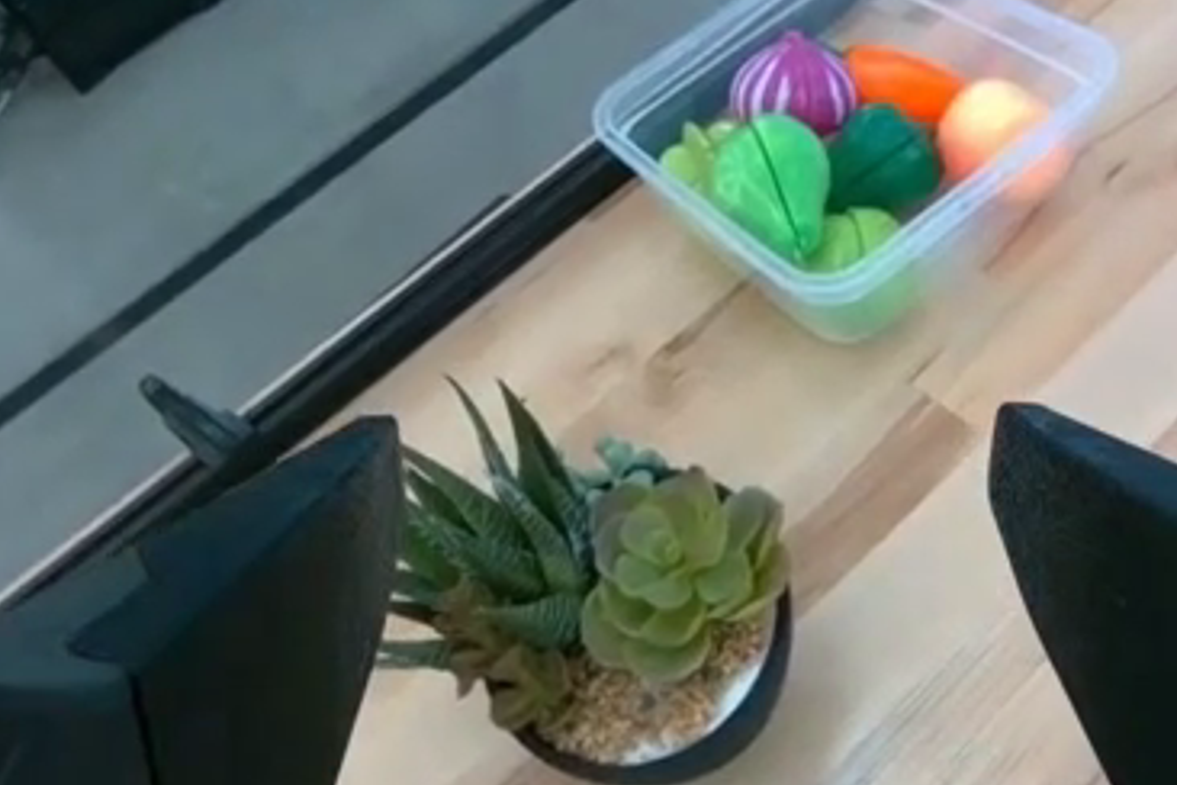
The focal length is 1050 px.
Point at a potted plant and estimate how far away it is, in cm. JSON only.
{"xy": [590, 583], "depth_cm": 32.1}
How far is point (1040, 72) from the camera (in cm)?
43.9
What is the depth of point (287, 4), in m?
2.594
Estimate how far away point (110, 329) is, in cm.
199.0
